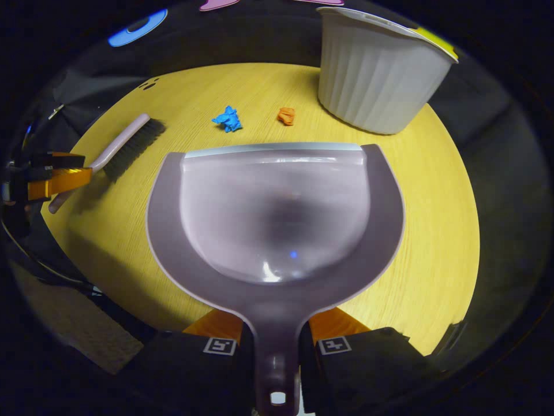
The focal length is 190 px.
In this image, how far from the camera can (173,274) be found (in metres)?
0.11

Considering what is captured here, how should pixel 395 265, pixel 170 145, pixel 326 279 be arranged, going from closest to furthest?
pixel 326 279, pixel 395 265, pixel 170 145

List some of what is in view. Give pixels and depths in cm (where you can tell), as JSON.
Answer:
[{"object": "crumpled blue scrap", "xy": [227, 119], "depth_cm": 24.5}, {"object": "pale lilac dustpan", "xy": [273, 214], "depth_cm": 16.4}, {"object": "ribbed white plastic bin", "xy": [374, 75]}, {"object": "smaller orange scrap", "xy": [285, 115], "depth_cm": 25.6}]

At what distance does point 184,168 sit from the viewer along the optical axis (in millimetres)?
178

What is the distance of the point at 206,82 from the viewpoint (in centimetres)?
34.7

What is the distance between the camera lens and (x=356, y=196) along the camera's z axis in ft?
0.53

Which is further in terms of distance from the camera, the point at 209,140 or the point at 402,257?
the point at 209,140

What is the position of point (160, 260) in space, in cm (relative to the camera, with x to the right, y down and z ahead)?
(-8.4, 4.2, 10.9)

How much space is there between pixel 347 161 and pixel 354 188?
0.03 metres

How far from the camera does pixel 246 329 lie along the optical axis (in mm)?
82

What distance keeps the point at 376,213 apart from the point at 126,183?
359 mm

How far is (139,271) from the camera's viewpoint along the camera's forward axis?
0.596ft

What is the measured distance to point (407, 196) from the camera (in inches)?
8.67

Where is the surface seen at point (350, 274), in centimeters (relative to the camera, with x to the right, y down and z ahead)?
(5.7, 5.7, 12.5)

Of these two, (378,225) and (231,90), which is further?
(231,90)

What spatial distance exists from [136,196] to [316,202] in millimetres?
261

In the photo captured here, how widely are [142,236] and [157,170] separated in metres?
0.12

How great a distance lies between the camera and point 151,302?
0.17 metres
